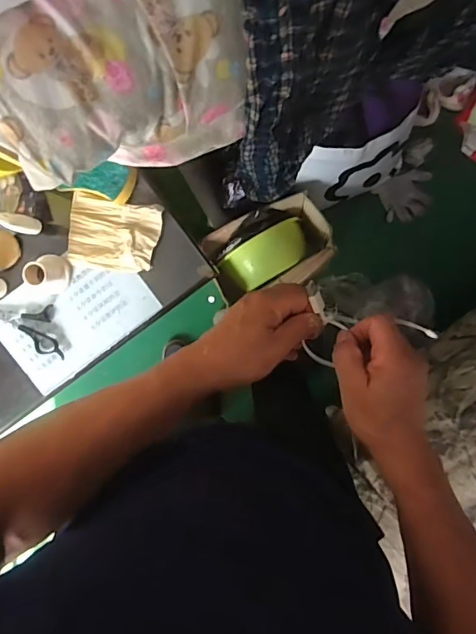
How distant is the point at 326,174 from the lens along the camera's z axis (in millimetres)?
1196

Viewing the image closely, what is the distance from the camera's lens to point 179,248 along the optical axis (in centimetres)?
66.0

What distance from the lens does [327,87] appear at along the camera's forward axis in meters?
0.473

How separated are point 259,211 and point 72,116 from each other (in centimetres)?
83.5

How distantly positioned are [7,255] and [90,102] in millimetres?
349

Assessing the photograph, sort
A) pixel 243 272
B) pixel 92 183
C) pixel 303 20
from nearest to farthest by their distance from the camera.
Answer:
pixel 303 20, pixel 92 183, pixel 243 272

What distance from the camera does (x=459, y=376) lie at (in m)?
1.008

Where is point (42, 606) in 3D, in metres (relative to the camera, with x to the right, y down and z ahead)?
(-0.091, 0.136, 0.227)

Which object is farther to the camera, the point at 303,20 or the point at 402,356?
the point at 402,356

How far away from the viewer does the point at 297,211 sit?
49.34 inches

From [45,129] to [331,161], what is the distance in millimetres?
893

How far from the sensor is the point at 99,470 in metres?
0.402

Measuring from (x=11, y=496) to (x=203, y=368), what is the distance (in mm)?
179

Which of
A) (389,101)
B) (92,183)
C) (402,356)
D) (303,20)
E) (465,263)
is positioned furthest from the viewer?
(465,263)

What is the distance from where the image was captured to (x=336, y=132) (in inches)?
44.16

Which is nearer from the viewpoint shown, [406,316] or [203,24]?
[203,24]

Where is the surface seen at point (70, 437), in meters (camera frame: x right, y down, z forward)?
(-0.137, 0.098, 0.396)

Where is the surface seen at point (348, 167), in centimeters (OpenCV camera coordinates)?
(26.9, -36.4, 118.0)

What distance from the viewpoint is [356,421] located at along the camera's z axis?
0.436 meters

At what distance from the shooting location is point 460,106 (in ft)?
4.578

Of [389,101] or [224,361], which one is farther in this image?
[389,101]

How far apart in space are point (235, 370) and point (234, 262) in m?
0.846

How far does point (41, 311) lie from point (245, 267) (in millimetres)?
665
